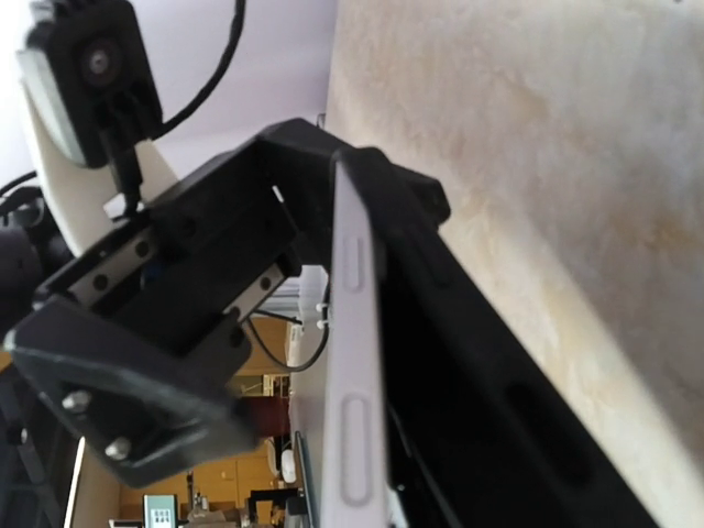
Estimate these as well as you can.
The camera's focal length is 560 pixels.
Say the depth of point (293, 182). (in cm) The depth is 21.2 cm.
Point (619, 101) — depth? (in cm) I'd say 15.7 cm.
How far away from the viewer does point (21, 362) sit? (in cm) Estimated at 14.1 cm.
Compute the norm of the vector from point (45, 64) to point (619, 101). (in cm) Just about 16.8 cm.
